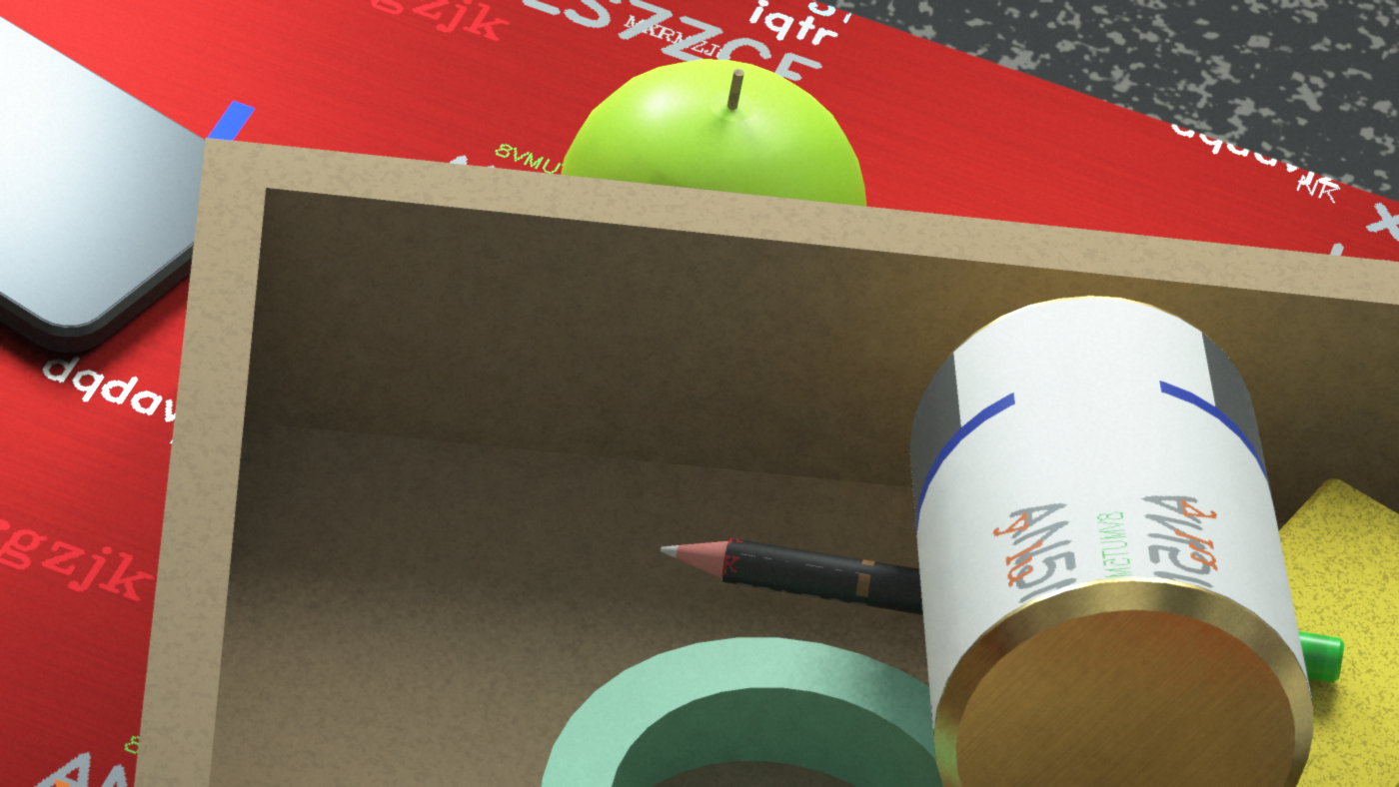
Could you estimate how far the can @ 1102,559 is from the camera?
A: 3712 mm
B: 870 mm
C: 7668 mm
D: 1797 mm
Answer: B
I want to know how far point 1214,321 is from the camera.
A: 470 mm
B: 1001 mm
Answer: B
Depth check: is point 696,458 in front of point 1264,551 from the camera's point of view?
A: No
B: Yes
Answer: A
